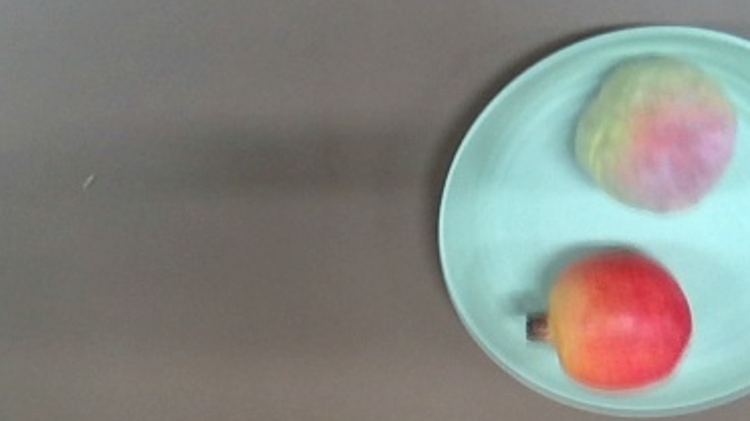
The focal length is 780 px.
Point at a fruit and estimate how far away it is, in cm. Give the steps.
Pixel: (619, 319)
Endpoints: (563, 270), (670, 371)
Span in the image = √((670 − 563)² + (371 − 270)²) = 147 px
Real span ≈ 7.6 cm
Depth = focal length × real span ÷ span in the image = 780 × 7.6 ÷ 147 = 40.3 cm
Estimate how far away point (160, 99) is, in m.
0.455
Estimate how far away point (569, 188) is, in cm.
43.7
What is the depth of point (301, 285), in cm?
48.8
